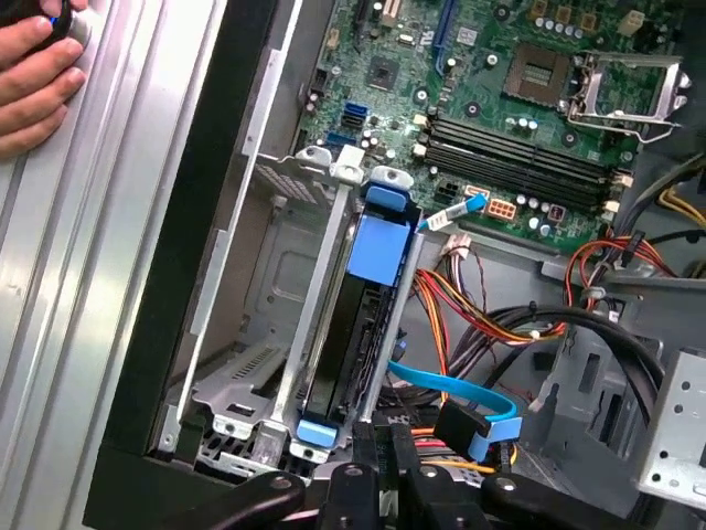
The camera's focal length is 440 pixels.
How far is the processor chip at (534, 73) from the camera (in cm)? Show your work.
Physical size ≈ 4.0 cm
Opposite edges: (511, 67), (564, 82)
Apparent size = √((564 − 511)² + (82 − 67)²) = 55 px
Depth = focal length × physical size ÷ apparent size = 440 × 4.0 ÷ 55 = 32.0 cm
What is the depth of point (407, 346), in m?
0.339
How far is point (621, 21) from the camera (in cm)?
31.6
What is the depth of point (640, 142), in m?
0.315
